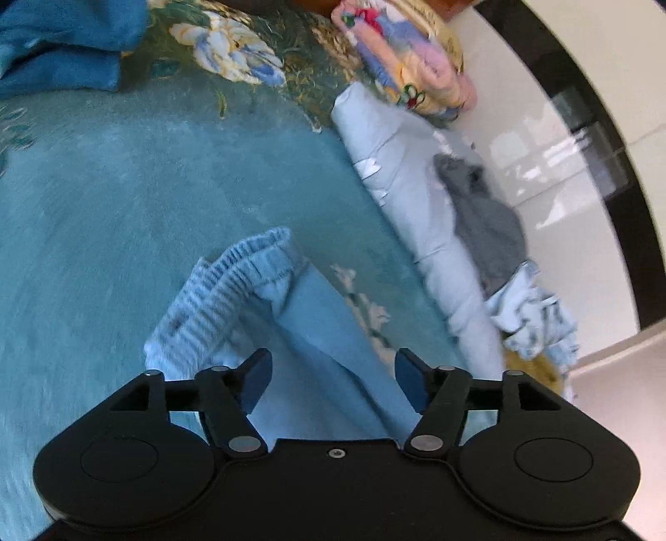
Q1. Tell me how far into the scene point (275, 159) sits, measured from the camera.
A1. Point (275, 159) lies at roughly 12.2 in from the camera.

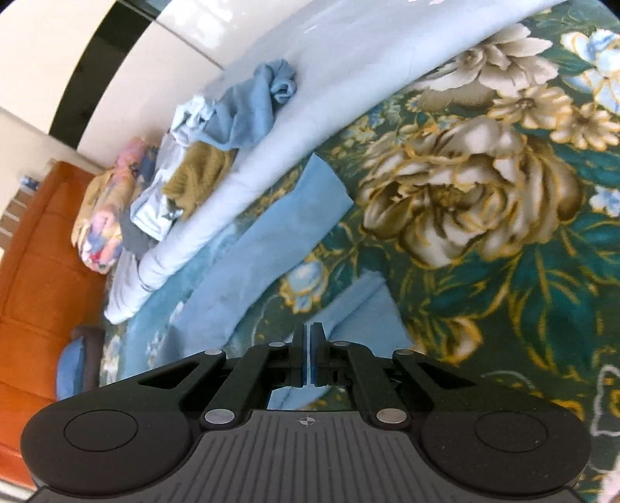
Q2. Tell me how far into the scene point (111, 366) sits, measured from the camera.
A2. Point (111, 366) lies at roughly 30.7 in from the camera.

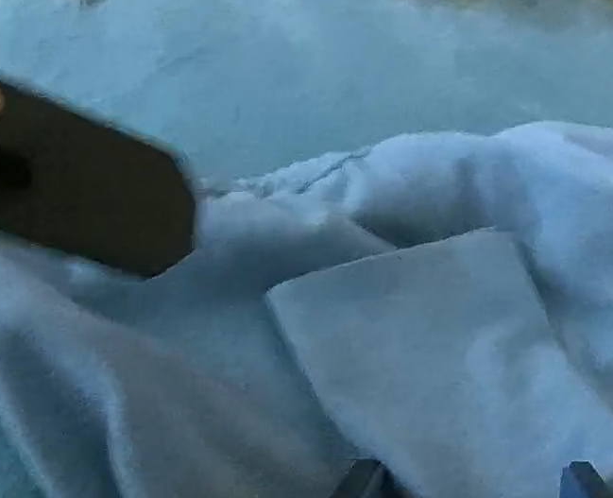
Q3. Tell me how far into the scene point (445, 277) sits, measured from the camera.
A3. Point (445, 277) lies at roughly 7.6 in from the camera.

